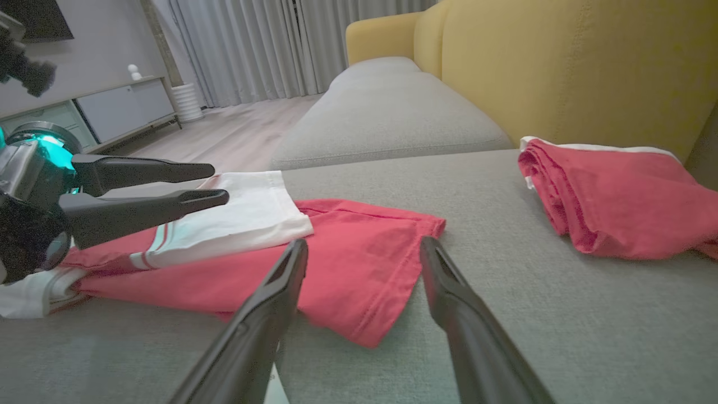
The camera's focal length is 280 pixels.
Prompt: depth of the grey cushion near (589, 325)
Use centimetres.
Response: About 16.4 centimetres from the camera.

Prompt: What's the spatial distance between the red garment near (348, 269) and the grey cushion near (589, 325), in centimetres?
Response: They're about 15.3 centimetres apart.

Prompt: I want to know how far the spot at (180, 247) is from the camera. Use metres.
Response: 0.209 metres or so.

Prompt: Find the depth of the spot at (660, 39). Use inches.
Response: I'd estimate 15.4 inches.

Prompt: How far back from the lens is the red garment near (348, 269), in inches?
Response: Roughly 7.3 inches.

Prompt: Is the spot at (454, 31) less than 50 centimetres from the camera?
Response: No

